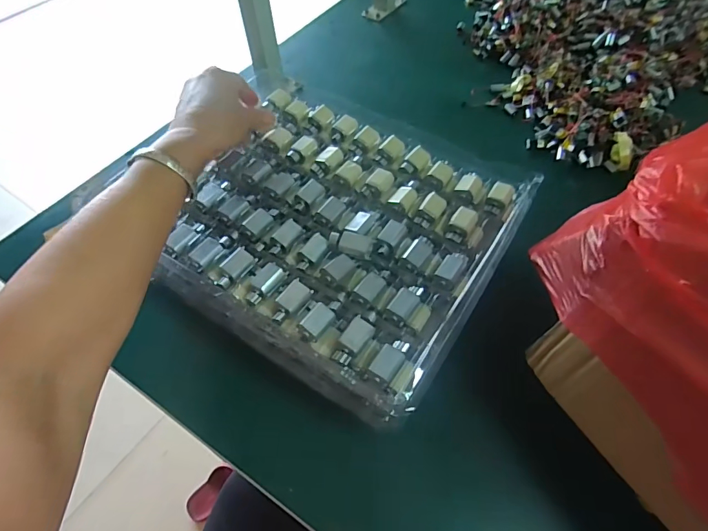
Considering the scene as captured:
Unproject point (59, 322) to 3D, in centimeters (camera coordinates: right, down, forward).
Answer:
(-16.2, 3.1, 23.5)

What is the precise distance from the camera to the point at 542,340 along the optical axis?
0.316 m

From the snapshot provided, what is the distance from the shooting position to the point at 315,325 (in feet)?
1.075

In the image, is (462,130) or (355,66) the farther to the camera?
(355,66)

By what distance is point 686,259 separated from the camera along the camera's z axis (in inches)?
9.15

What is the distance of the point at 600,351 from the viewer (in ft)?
0.924

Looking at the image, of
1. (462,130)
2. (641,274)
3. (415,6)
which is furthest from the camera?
(415,6)

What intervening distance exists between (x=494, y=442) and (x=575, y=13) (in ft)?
2.341

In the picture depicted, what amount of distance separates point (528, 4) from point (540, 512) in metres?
0.749

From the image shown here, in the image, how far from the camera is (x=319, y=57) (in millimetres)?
710

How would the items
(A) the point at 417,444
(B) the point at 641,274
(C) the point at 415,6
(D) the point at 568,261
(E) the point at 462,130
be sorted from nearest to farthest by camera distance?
(B) the point at 641,274 → (D) the point at 568,261 → (A) the point at 417,444 → (E) the point at 462,130 → (C) the point at 415,6

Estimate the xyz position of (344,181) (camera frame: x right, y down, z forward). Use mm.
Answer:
(-9, -83, 422)

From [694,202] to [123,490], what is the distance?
1.130 metres

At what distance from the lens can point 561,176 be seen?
54.4 cm

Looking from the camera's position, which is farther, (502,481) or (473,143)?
(473,143)

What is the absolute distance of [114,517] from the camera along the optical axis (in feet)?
3.020

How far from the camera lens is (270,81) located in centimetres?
58.7

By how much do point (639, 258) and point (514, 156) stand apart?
0.354 m

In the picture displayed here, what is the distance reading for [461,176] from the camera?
0.430 m

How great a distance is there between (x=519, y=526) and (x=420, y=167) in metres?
0.337

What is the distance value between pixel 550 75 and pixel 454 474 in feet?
1.823

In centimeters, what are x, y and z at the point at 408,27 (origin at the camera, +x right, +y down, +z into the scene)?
(9.6, -42.0, 75.3)

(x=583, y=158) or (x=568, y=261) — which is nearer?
(x=568, y=261)
